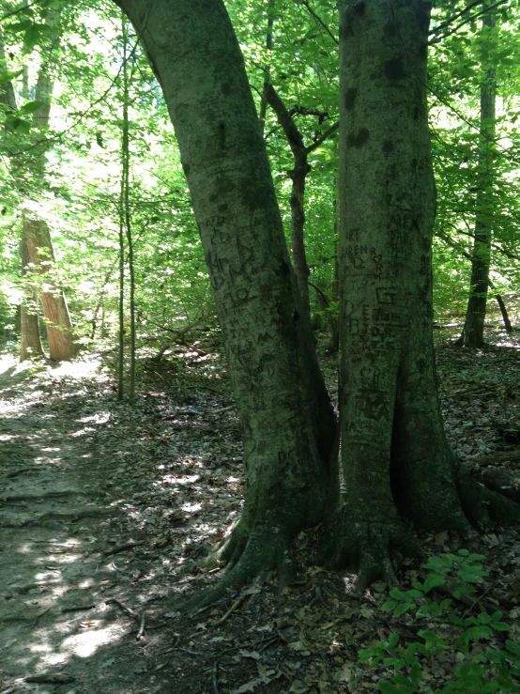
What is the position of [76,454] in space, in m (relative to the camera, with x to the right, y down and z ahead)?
(-2.81, 1.65, 7.27)

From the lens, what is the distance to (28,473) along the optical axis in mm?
6371

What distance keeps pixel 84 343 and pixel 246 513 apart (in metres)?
8.85

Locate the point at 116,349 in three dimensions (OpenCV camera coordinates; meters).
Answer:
(-3.77, 0.07, 12.50)

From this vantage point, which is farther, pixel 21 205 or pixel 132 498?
pixel 21 205

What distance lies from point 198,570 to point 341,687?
65.5 inches

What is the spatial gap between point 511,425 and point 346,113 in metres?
4.36

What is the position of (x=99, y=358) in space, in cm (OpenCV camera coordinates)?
(-480, 34, 1417)

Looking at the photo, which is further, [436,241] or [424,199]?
[436,241]

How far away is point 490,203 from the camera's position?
7555 millimetres

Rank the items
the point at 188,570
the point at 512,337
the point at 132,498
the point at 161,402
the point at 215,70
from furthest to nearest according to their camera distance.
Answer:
the point at 512,337 > the point at 161,402 > the point at 132,498 > the point at 188,570 > the point at 215,70

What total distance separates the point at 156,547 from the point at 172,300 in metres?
7.70

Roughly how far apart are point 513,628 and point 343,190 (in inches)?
116

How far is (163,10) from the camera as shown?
10.8 feet

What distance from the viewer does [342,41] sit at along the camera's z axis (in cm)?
352

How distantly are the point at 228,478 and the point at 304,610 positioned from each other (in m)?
3.27

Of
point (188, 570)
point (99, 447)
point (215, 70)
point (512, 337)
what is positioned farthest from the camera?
point (512, 337)

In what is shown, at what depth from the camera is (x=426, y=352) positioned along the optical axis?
3439 mm

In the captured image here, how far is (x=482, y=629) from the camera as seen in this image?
5.81 ft

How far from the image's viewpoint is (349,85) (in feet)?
11.2

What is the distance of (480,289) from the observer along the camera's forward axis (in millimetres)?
11398

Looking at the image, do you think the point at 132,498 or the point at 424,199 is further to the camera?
the point at 132,498

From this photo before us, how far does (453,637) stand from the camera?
2.70m
